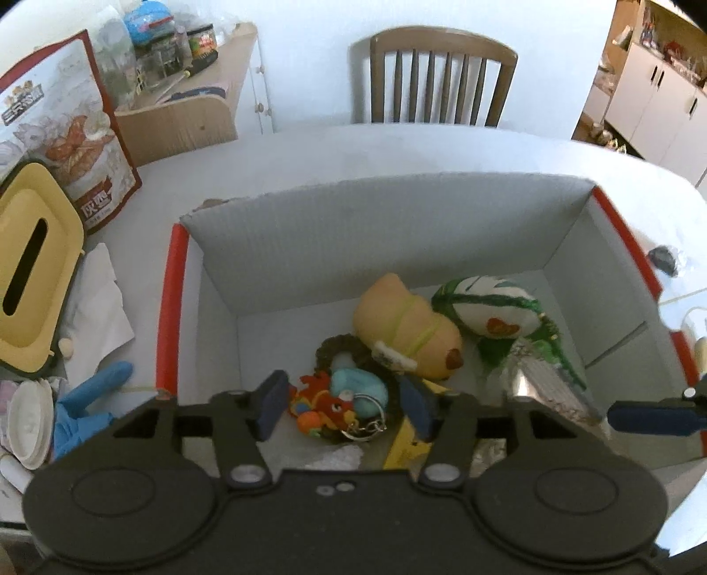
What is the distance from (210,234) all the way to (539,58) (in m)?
1.28

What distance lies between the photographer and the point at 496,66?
2.406 ft

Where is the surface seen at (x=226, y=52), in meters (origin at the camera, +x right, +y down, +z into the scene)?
(-0.270, -0.558, 0.547)

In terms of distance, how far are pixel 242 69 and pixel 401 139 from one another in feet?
1.22

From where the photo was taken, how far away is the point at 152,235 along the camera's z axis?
0.29m

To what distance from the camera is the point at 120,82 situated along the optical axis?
38.3 cm

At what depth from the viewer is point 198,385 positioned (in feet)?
0.45

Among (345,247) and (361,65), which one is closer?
(345,247)

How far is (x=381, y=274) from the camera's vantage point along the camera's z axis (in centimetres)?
23.0

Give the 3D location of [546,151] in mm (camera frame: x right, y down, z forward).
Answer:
(285, -213, 370)

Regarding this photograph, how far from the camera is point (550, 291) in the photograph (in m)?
0.25

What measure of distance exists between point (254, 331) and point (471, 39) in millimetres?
952

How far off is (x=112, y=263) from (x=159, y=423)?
0.29 m

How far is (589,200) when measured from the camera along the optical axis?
0.18 m

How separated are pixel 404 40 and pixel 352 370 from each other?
0.88 metres

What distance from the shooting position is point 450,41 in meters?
0.67

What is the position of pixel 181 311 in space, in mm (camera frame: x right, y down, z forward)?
(-75, 4, 137)

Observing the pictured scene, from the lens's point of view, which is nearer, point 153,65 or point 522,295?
point 522,295

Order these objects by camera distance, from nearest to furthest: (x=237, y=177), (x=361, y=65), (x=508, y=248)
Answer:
(x=508, y=248) < (x=237, y=177) < (x=361, y=65)

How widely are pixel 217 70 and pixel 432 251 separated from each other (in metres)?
0.57

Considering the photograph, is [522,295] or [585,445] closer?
[585,445]

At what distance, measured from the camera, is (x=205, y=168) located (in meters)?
0.35

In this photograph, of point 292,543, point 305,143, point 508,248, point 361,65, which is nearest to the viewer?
point 292,543
